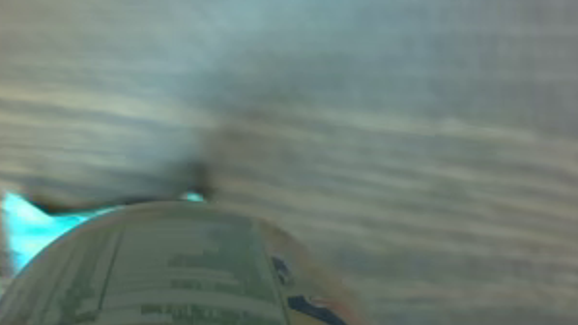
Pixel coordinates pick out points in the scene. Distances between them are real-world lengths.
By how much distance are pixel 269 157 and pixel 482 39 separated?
92 mm

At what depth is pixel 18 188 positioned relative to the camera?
10.01 inches

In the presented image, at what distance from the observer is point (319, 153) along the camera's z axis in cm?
26.1

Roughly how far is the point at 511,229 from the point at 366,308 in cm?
6.6

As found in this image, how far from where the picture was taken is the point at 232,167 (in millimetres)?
260

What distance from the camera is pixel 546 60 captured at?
264 mm

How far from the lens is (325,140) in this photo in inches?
10.28

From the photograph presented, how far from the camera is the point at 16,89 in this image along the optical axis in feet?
0.819

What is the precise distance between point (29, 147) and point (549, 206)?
0.214 meters

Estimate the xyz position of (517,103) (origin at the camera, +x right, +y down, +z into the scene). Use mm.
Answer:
(87, -22, 265)

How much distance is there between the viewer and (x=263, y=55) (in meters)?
0.256

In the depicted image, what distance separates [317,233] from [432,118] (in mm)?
63

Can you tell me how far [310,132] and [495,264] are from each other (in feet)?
0.307

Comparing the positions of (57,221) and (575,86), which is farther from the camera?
(575,86)

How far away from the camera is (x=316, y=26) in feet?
0.840

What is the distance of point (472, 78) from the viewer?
26.2 cm

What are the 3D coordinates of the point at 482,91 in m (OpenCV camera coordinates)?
(0.073, -0.026, 0.263)

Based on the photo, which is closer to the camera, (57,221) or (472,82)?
(57,221)

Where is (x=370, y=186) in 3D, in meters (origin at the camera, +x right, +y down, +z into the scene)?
(0.032, 0.010, 0.265)

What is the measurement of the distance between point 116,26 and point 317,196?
0.107m
